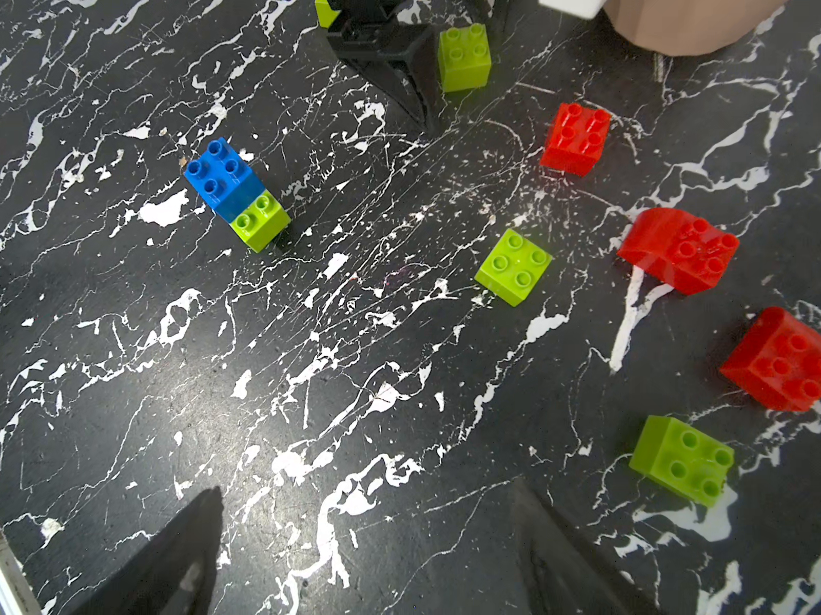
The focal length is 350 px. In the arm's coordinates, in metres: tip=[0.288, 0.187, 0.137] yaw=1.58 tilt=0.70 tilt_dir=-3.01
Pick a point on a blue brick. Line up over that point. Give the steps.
Blue brick: pixel (220, 176)
Where the gripper would land: (390, 447)
Offset right in the image ≈ -0.097 m
Offset up in the image ≈ 0.145 m
Image right, in the arm's axes = (cos(yaw), sin(yaw)) = (cos(1.58), sin(1.58)) = (-0.009, 1.000)
Image up, in the arm's axes = (-sin(yaw), cos(yaw)) = (-1.000, -0.009)
Move = offset right · image right + offset up · image up = -0.097 · (-0.009, 1.000) + 0.145 · (-1.000, -0.009) = (-0.144, -0.098) m
New position = tip + move = (0.288, 0.187) + (-0.144, -0.098) = (0.144, 0.089) m
Length of the move = √((-0.144)² + (-0.098)²) = 0.174 m
Lined up before moving (within 0.02 m)? 0.174 ≥ 0.02, so no
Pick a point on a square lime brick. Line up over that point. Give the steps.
Square lime brick: pixel (682, 457)
Where the gripper would land: (390, 447)
Offset right in the image ≈ 0.154 m
Offset up in the image ≈ 0.002 m
Image right, in the arm's axes = (cos(yaw), sin(yaw)) = (cos(1.58), sin(1.58)) = (-0.009, 1.000)
Image up, in the arm's axes = (-sin(yaw), cos(yaw)) = (-1.000, -0.009)
Move = offset right · image right + offset up · image up = 0.154 · (-0.009, 1.000) + 0.002 · (-1.000, -0.009) = (-0.003, 0.154) m
New position = tip + move = (0.288, 0.187) + (-0.003, 0.154) = (0.285, 0.341) m
Length of the move = √((-0.003)² + 0.154²) = 0.154 m
Lined up before moving (within 0.02 m)? 0.154 ≥ 0.02, so no
